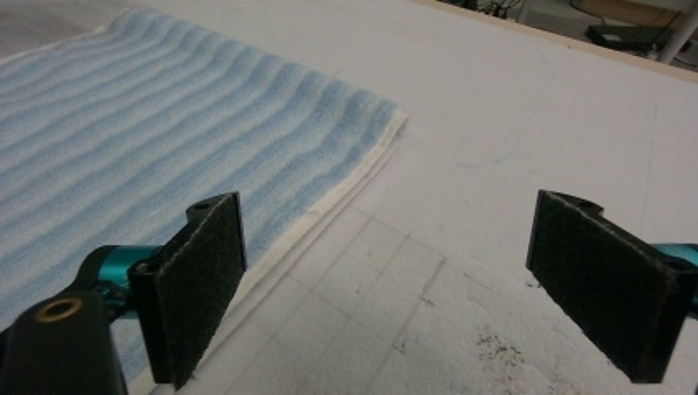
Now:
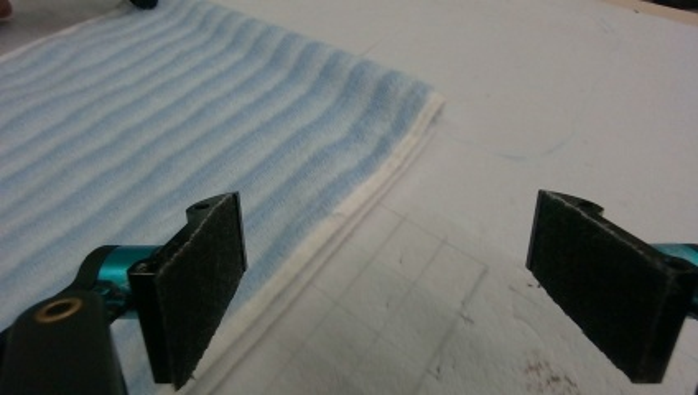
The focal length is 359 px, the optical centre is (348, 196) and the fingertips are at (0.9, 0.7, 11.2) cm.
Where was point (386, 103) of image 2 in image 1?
[355, 118]
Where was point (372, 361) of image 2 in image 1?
[344, 339]
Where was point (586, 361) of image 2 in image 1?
[529, 332]
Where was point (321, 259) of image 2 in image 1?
[298, 252]
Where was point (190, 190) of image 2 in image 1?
[173, 191]
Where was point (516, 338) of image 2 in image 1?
[469, 316]
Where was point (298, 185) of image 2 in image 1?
[276, 187]
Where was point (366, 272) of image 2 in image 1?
[338, 263]
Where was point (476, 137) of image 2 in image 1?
[435, 148]
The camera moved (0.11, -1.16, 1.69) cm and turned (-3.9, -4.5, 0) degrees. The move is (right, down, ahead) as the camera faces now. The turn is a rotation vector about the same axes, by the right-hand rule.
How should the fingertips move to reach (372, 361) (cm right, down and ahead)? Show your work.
Same point in image 1: (344, 339)
Lens distortion: small
Without the rotation = (344, 339) rotated by (3.9, 4.5, 0) degrees = (372, 312)
Parallax in y = 312 - 361 = -49 px
Pixels from centre = 312 - 196 = 116 px
Depth = (focal length × move down - pixels from centre × move ahead) / parallax = (359 × (-1.16) - 116 × 1.69) / (-49) = (-416.44 - 196.04) / (-49) = -612.48 / (-49) = 12.5 cm
Right of the camera = (x - centre x) × depth / focal length = (372 - 348) × 12.5 / 359 = 0.8 cm
Down from the camera = (y - centre y) × depth / focal length = (361 - 196) × 12.5 / 359 = 5.7 cm
Offset = (right, down, depth) - fingertips = (0.8, 5.7, 12.5) - (0.9, 0.7, 11.2) = (-0.1, 5.0, 1.3) cm
Between the fingers? no
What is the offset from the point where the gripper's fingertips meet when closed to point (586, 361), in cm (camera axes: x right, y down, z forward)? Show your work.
Same point in image 1: (529, 332)
Lens distortion: small
Without the rotation = (529, 332) rotated by (3.9, 4.5, 0) degrees = (561, 310)
Parallax in y = 310 - 361 = -51 px
Pixels from centre = 310 - 196 = 114 px
Depth = (focal length × move down - pixels from centre × move ahead) / parallax = (359 × (-1.16) - 114 × 1.69) / (-51) = (-416.44 - 192.66) / (-51) = -609.1 / (-51) = 11.9 cm
Right of the camera = (x - centre x) × depth / focal length = (586 - 348) × 11.9 / 359 = 7.9 cm
Down from the camera = (y - centre y) × depth / focal length = (361 - 196) × 11.9 / 359 = 5.5 cm
Offset = (right, down, depth) - fingertips = (7.9, 5.5, 11.9) - (0.9, 0.7, 11.2) = (7.0, 4.8, 0.7) cm
Between the fingers? no
